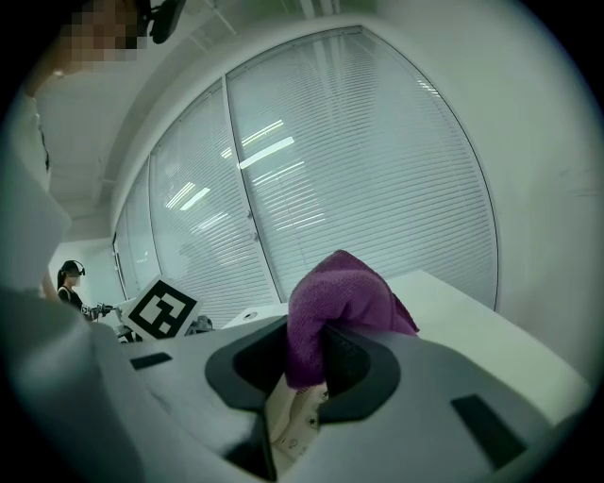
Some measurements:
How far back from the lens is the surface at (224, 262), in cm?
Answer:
Around 70.7 cm
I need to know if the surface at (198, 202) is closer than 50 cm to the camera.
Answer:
No
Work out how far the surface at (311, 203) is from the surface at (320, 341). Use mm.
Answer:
Around 538 mm
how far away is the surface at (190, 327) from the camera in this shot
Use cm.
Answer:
Around 10.4 cm
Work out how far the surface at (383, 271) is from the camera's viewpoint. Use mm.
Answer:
Around 526 mm
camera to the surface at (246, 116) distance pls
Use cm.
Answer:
Around 60.0 cm
